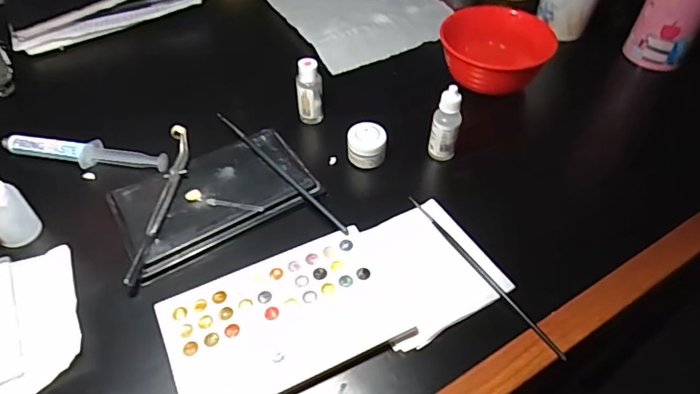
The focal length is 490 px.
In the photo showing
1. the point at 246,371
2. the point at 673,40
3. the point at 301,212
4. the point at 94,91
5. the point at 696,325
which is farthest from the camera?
the point at 696,325

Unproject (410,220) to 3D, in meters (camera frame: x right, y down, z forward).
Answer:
(0.048, 0.018, 0.385)

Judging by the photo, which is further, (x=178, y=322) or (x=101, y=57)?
(x=101, y=57)

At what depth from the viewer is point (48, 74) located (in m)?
0.541

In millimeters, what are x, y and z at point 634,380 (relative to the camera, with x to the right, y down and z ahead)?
(645, 417, 1110)

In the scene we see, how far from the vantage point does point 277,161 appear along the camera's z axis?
0.415m

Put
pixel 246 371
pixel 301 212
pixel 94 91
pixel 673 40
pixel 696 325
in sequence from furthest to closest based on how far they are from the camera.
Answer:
pixel 696 325 → pixel 94 91 → pixel 673 40 → pixel 301 212 → pixel 246 371

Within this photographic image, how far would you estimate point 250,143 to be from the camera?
1.401 ft

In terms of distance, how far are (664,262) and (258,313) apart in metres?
0.292

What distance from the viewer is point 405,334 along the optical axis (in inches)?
12.85

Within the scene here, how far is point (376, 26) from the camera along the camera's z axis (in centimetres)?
55.8

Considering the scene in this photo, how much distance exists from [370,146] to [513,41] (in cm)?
20.2

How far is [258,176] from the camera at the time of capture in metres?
0.404

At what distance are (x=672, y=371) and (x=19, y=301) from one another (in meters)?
1.212

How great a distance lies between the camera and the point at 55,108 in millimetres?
545

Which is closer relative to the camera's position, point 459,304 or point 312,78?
point 459,304

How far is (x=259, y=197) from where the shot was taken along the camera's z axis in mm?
389

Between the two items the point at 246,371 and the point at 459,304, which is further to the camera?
the point at 459,304

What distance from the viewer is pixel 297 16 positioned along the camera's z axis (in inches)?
22.59

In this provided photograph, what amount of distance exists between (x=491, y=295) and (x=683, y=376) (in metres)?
0.987

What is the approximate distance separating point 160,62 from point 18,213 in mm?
283

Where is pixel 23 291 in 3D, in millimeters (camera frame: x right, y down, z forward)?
(-231, 66, 345)

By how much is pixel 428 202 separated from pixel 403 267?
6.6 cm
